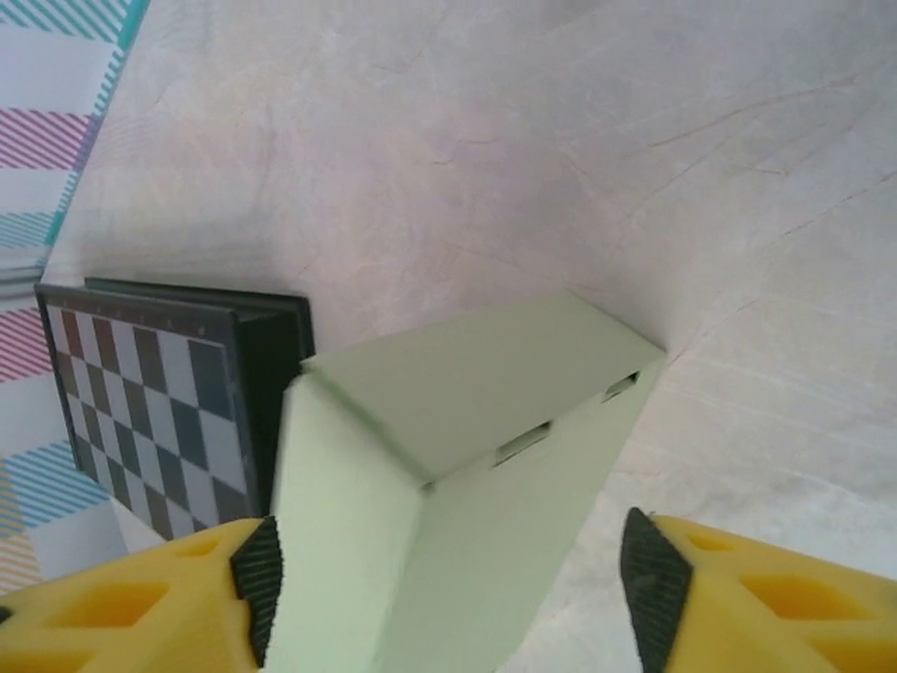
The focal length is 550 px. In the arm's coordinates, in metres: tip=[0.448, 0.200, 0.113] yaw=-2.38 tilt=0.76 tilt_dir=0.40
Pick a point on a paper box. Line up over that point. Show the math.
Paper box: pixel (463, 463)
Where the gripper would land: (671, 397)
Error right in the image ≈ -0.005 m
Error up in the image ≈ 0.010 m, ignoring height (the point only appears below the landing spot because of the viewpoint)
Image right, in the arm's axes = (cos(yaw), sin(yaw)) = (cos(-2.38), sin(-2.38)) = (-0.724, -0.690)
Image up, in the arm's axes = (-sin(yaw), cos(yaw)) = (0.690, -0.724)
Move = error right × image right + error up × image up = -0.005 × (-0.724, -0.690) + 0.010 × (0.690, -0.724) = (0.011, -0.004) m
Target = tip + move = (0.448, 0.200) + (0.011, -0.004) = (0.459, 0.196) m
Length of the move = √(0.011² + (-0.004)²) = 0.012 m
Lined up before moving (within 0.02 m)? 0.012 < 0.02, so yes
